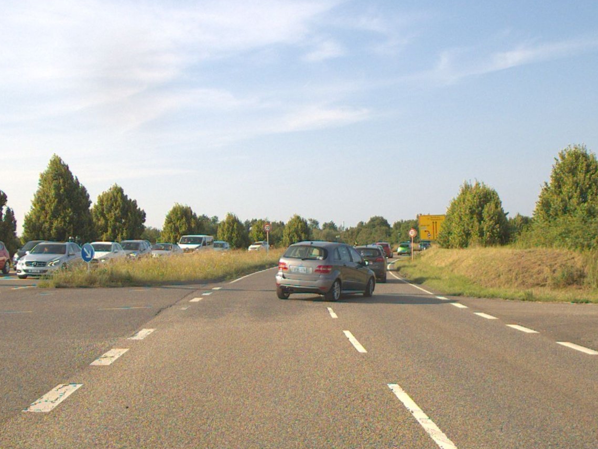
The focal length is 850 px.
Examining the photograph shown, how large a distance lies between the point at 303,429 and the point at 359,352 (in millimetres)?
5390

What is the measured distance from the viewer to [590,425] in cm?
751

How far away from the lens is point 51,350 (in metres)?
11.9

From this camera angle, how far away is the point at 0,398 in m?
8.13

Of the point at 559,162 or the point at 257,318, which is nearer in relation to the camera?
the point at 257,318

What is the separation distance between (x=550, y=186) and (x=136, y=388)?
41799 millimetres

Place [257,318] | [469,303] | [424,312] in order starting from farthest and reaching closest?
[469,303] > [424,312] > [257,318]

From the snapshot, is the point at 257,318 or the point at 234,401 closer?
the point at 234,401

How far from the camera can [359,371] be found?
10.3m

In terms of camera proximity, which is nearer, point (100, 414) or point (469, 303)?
point (100, 414)

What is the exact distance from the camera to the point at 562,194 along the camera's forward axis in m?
45.5

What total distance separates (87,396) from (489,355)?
242 inches

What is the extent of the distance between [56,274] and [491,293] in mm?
13946

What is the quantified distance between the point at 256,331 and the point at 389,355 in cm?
356

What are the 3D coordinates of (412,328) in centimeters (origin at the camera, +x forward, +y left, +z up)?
(1593, -213, -186)

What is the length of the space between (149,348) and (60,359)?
1.57 metres

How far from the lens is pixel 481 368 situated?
10.8m

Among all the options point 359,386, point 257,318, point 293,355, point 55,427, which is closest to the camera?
point 55,427

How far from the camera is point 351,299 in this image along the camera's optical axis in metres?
24.1

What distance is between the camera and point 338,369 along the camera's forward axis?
34.5 feet

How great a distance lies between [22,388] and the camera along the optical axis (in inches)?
340

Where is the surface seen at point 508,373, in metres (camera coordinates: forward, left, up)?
(10.43, -2.57, -1.75)

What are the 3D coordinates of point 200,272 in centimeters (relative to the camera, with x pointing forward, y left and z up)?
(3272, 381, -178)
